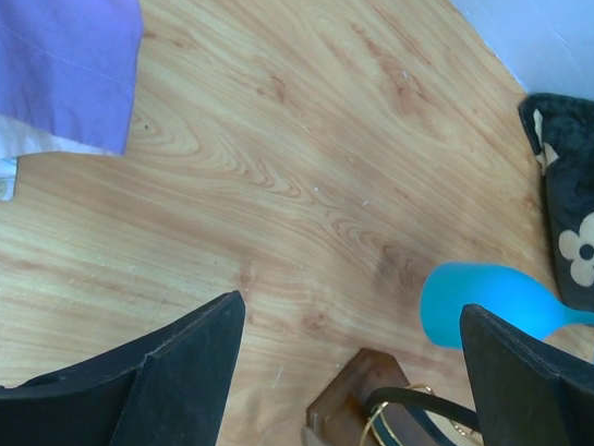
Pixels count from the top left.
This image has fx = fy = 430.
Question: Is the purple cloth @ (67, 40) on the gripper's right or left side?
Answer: Left

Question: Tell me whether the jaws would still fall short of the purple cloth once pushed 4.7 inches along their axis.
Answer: Yes

